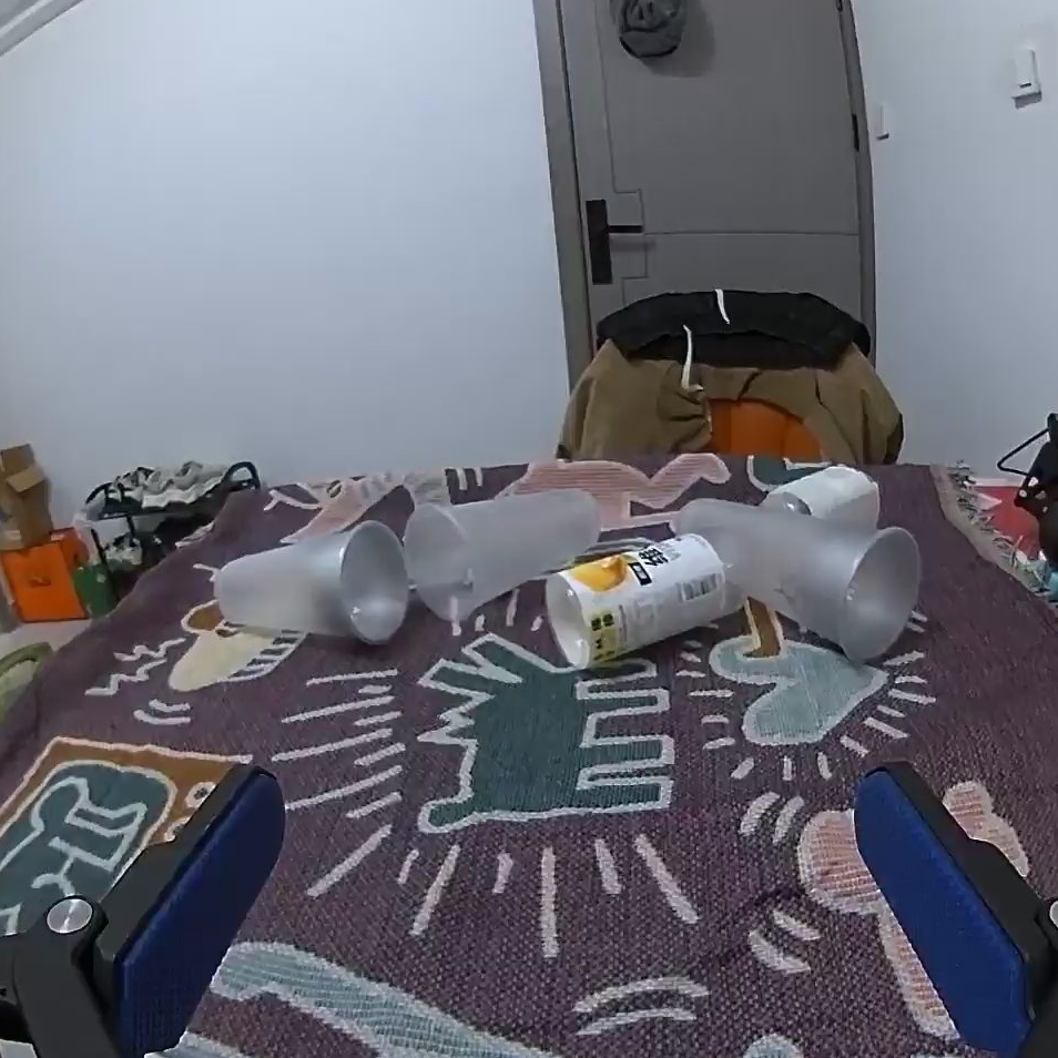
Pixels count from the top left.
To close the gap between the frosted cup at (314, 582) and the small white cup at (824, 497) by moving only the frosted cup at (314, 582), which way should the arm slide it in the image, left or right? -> Right.
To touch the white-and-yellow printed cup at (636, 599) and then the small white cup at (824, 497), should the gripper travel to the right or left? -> Right.
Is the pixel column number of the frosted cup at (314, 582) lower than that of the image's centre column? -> Yes.
